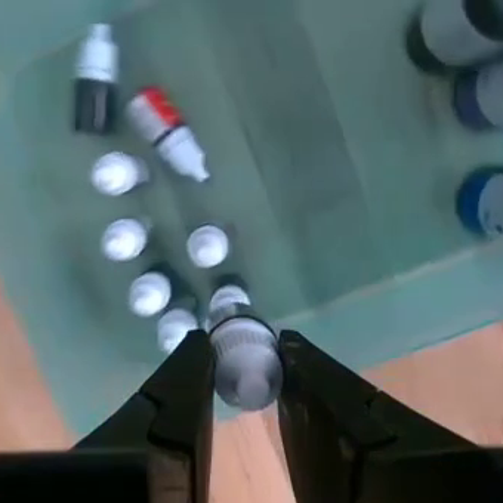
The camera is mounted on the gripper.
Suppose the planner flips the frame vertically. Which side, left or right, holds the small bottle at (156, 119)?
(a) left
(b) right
(a)
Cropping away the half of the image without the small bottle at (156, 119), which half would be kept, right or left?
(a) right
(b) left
(b)
